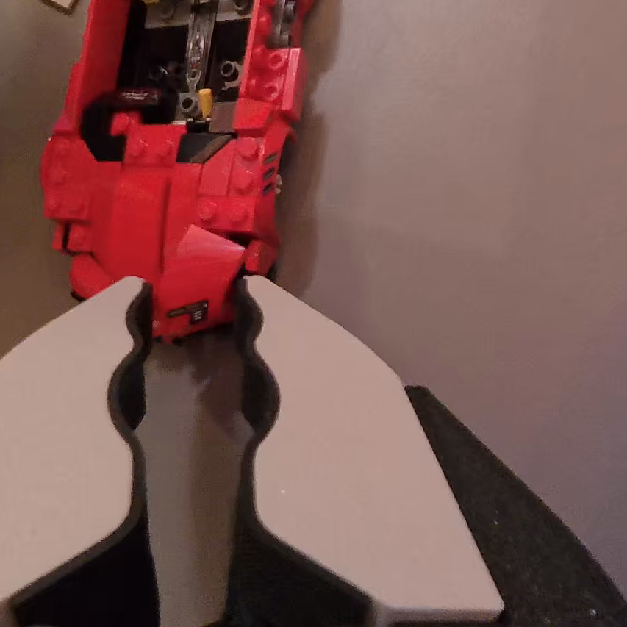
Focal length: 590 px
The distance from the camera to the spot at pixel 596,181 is 5.9 in.
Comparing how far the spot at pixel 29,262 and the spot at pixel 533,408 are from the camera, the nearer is the spot at pixel 533,408.
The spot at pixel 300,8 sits 6.3 in from the camera.
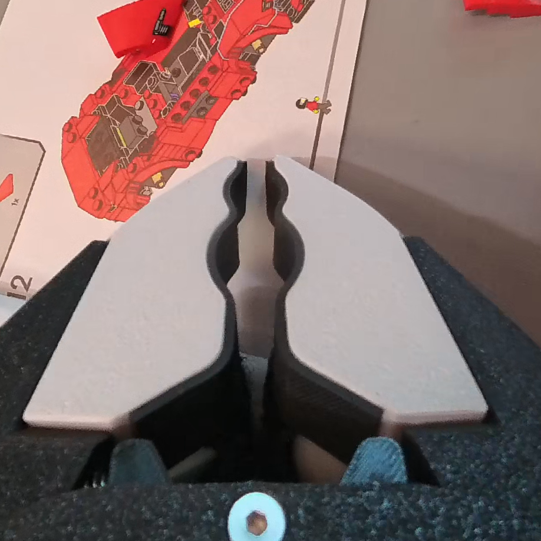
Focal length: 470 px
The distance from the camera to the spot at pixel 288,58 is 5.9 in.
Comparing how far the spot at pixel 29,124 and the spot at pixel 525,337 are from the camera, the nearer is the spot at pixel 525,337.
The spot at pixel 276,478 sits 5.3 in from the camera.
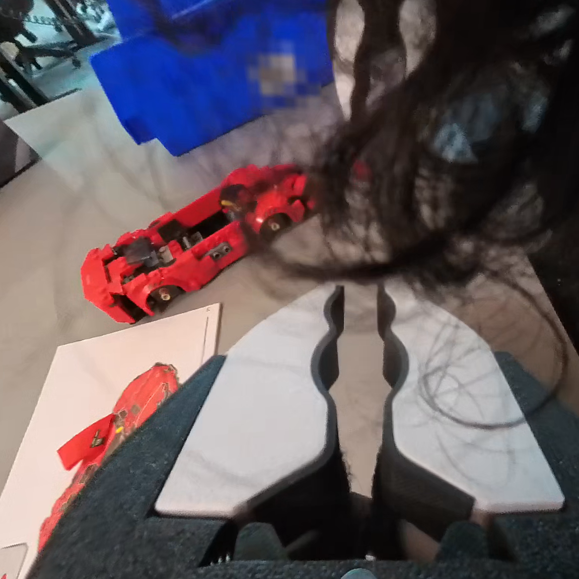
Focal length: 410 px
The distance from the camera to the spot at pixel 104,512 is 2.7 in.
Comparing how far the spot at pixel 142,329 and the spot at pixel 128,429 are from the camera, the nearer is the spot at pixel 128,429.
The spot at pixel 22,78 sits 121.5 in from the camera.
